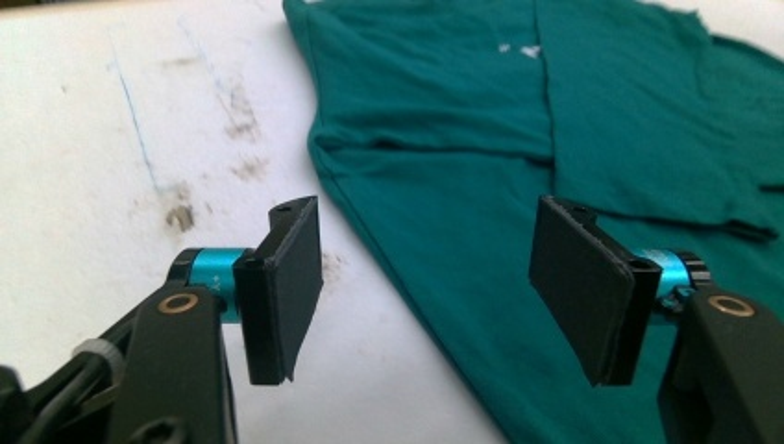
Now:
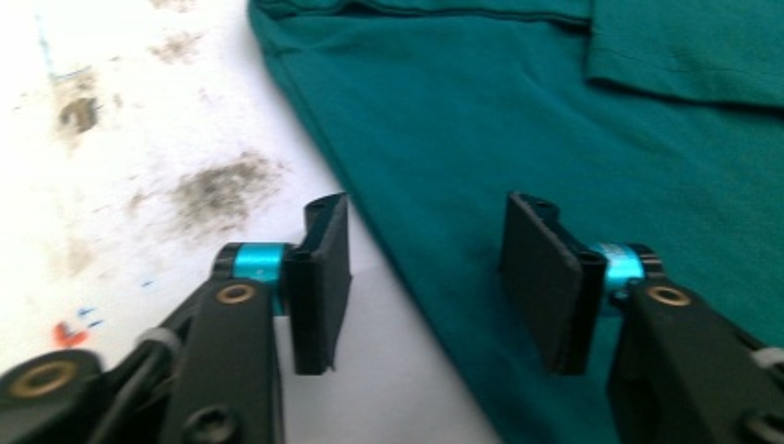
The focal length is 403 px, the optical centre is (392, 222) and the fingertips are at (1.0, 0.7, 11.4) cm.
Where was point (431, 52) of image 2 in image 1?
[443, 178]
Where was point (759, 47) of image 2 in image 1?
[667, 180]
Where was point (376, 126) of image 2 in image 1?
[408, 231]
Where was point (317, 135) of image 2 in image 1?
[367, 238]
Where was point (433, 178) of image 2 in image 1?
[453, 269]
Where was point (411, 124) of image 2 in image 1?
[433, 230]
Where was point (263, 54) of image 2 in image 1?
[318, 177]
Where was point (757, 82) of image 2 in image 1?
[667, 204]
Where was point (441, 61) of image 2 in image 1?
[450, 185]
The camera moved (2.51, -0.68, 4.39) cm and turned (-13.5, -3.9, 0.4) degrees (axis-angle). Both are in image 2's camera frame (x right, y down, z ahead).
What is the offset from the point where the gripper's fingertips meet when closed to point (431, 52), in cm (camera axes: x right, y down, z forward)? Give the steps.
In image 1: (443, 178)
Lens distortion: small
Without the rotation = (443, 178) rotated by (13.5, 3.9, -0.4) degrees = (474, 76)
Shift in x = 474 − 431 = 43 px
Pixels from centre = 474 − 392 = 82 px
Depth = (focal length × move right − pixels from centre × move ahead) / shift = (403 × 2.51 − 82 × 4.39) / 43 = (1011.53 − 359.98) / 43 = 651.55 / 43 = 15.2 cm
Right of the camera = (x − centre x) × depth / focal length = (431 − 392) × 15.2 / 403 = 1.5 cm
Down from the camera = (y − centre y) × depth / focal length = (52 − 222) × 15.2 / 403 = -6.4 cm
Offset = (right, down, depth) − fingertips = (1.5, -6.4, 15.2) − (1.0, 0.7, 11.4) = (0.5, -7.1, 3.8) cm
Would closing now pinch that exact spot? no
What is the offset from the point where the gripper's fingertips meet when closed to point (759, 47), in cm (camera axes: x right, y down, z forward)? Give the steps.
In image 1: (667, 180)
Lens distortion: small
Without the rotation = (667, 180) rotated by (13.5, 3.9, -0.4) degrees = (726, 72)
Shift in x = 726 − 759 = -33 px
Pixels from centre = 726 − 392 = 334 px
Depth = (focal length × move right − pixels from centre × move ahead) / shift = (403 × 2.51 − 334 × 4.39) / (-33) = (1011.53 − 1466.26) / (-33) = -454.73 / (-33) = 13.8 cm
Right of the camera ≈ 12.7 cm
Down from the camera ≈ -6.1 cm
Offset = (right, down, depth) − fingertips = (12.7, -6.1, 13.8) − (1.0, 0.7, 11.4) = (11.7, -6.8, 2.4) cm
Would closing now pinch that exact spot? no
